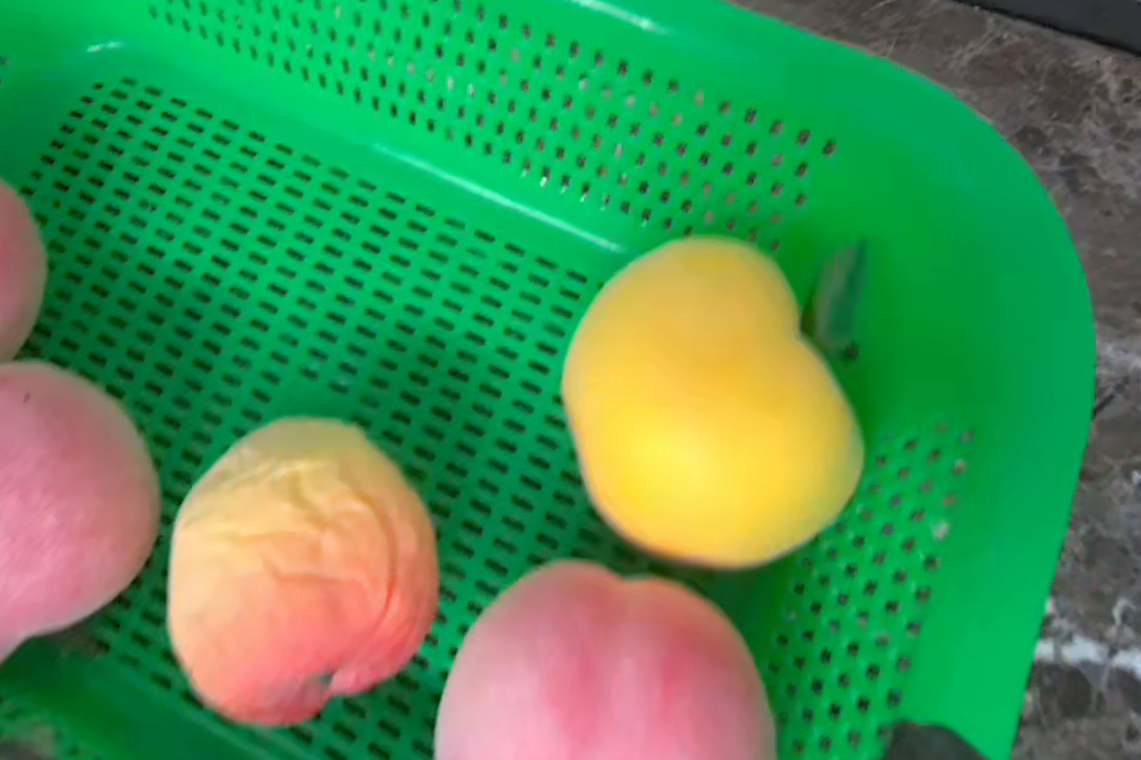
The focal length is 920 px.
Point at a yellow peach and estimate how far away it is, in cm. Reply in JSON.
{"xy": [704, 409], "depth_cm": 22.9}
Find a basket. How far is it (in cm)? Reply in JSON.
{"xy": [1020, 350], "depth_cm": 20.7}
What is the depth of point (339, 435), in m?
0.250
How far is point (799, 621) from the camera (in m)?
0.256
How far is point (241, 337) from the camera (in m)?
0.316
